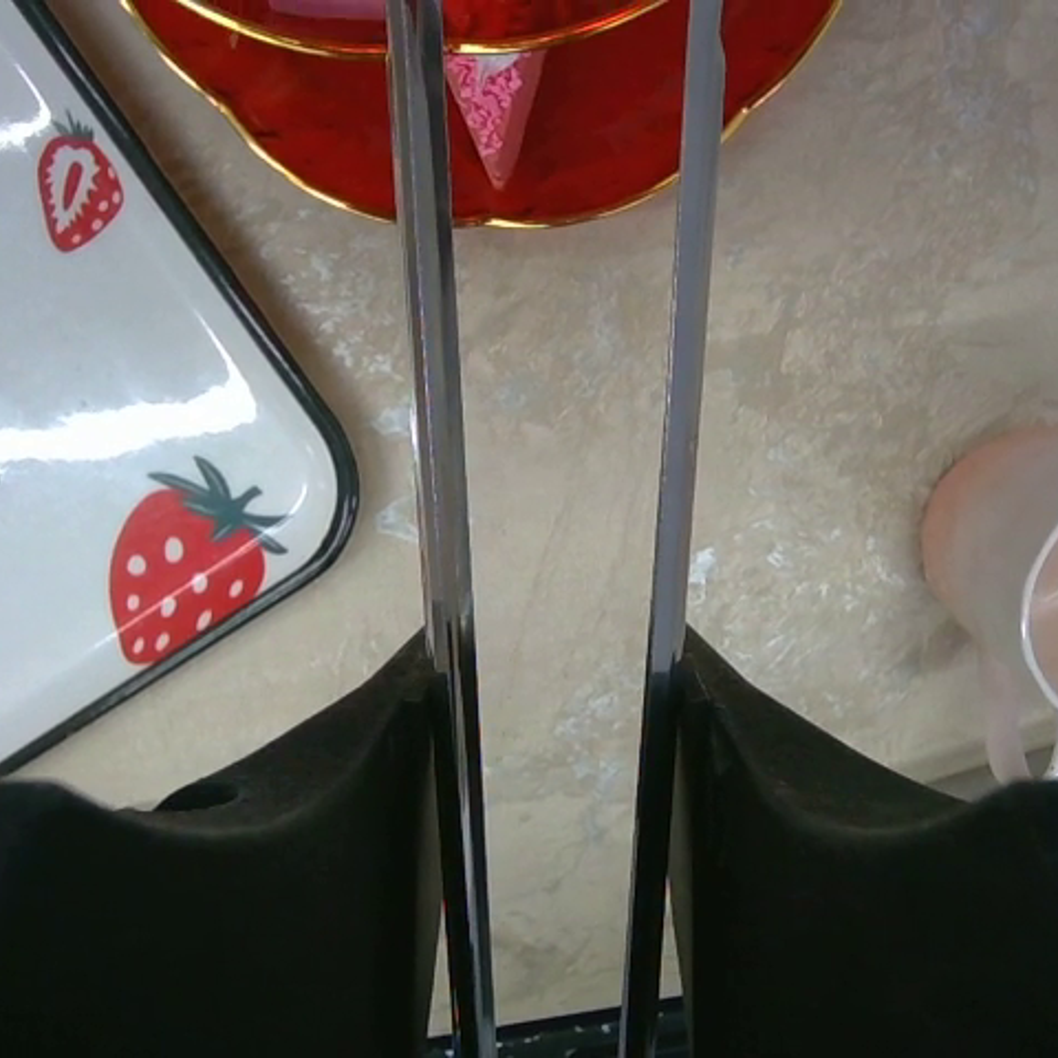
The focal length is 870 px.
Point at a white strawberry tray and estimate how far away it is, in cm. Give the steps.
Location: (95, 468)
Edges: (100, 91), (100, 710)
Apparent size = 710 − 91 = 619 px
Real size ≈ 22.4 cm
Depth = focal length × real size / apparent size = 870 × 22.4 / 619 = 31.5 cm
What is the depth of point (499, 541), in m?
0.340
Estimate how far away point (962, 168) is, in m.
0.305
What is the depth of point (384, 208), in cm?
27.0
